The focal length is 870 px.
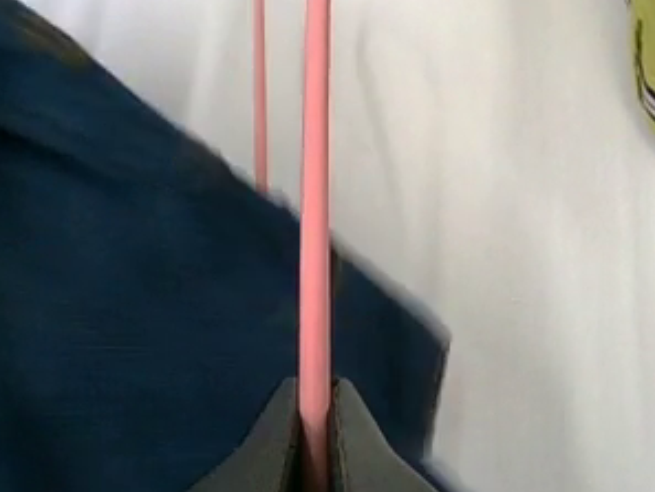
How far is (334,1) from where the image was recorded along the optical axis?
45.9 cm

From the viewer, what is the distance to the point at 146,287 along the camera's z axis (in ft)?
0.65

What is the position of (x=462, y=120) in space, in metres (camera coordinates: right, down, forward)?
(0.059, -0.055, 0.386)

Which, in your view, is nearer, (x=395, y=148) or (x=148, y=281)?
(x=148, y=281)

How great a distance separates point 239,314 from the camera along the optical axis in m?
0.21

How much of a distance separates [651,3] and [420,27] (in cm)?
16.8

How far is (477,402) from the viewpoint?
12.85 inches

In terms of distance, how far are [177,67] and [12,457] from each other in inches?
14.30

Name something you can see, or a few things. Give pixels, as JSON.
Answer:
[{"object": "pink hanger", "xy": [318, 100]}]

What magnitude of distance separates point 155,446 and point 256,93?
30.0 cm

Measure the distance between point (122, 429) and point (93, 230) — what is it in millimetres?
46

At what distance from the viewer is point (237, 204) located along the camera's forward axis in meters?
0.22

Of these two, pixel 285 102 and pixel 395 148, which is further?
pixel 285 102

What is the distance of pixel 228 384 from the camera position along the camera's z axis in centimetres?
19.6

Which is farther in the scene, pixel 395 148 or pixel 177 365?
pixel 395 148

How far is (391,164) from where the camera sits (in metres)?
0.40

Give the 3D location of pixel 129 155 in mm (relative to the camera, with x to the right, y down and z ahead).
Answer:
(-47, -21, 207)

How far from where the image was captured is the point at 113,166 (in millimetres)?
203
